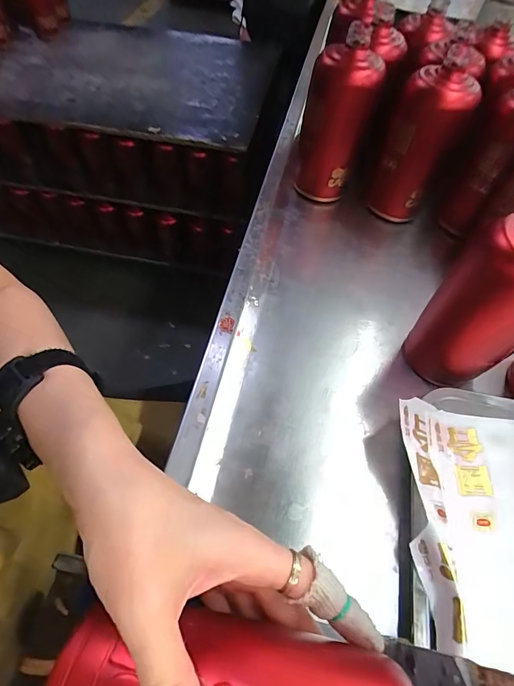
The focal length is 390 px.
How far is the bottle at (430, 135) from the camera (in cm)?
48.6
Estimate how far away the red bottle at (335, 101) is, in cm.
49.9
